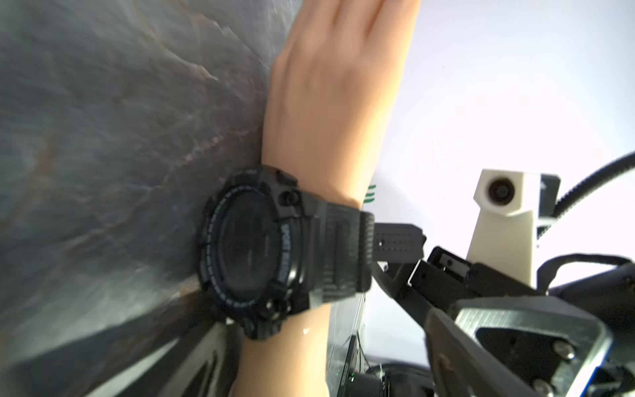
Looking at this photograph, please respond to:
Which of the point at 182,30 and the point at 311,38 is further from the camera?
the point at 311,38

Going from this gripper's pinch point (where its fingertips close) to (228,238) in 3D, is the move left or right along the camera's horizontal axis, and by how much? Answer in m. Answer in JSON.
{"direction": "left", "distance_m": 0.035}

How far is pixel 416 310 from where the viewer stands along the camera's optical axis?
172 mm

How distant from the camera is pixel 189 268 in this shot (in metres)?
0.088

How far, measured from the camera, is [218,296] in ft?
0.267

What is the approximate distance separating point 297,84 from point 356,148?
41 millimetres

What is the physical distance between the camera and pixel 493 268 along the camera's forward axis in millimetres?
160

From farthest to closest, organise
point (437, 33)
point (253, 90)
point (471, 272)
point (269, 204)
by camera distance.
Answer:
1. point (437, 33)
2. point (471, 272)
3. point (253, 90)
4. point (269, 204)

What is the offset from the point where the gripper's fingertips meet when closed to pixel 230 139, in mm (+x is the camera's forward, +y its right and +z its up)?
(13, -44, 76)

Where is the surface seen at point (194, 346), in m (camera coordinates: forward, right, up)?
(0.073, -0.041, -0.047)

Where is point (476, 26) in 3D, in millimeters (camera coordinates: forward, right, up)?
(508, 356, 361)

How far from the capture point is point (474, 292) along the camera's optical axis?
0.155 metres

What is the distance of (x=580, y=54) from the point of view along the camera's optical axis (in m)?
0.473

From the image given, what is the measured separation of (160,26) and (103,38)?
0.020m

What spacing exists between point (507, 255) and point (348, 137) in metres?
0.146

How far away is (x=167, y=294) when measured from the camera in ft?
0.263

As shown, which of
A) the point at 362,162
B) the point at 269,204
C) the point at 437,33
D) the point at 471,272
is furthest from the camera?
the point at 437,33

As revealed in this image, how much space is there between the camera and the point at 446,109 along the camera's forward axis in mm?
542

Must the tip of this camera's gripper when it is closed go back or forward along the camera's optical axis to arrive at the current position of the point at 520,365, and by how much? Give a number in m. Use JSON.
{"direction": "forward", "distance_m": 0.028}

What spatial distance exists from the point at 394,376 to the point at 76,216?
0.457 m

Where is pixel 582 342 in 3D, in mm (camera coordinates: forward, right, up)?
(92, 109, -57)

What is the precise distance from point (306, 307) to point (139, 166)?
0.219 feet

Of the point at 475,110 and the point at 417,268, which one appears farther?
the point at 475,110

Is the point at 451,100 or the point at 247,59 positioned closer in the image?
the point at 247,59

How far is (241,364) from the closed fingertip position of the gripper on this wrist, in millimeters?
45

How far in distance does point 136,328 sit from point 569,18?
2.642 ft

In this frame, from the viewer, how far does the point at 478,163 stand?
21.43 inches
